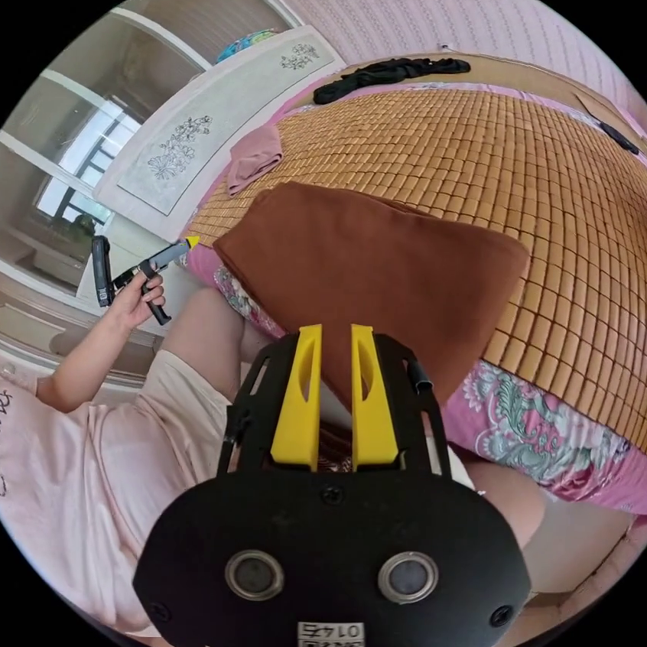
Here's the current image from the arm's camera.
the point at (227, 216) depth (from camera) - 0.719 m
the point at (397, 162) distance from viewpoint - 0.409 m
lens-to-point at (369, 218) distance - 0.340 m
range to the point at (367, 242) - 0.332 m
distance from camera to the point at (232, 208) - 0.721 m
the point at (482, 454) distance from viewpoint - 0.224 m
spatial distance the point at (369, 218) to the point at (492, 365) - 0.301 m
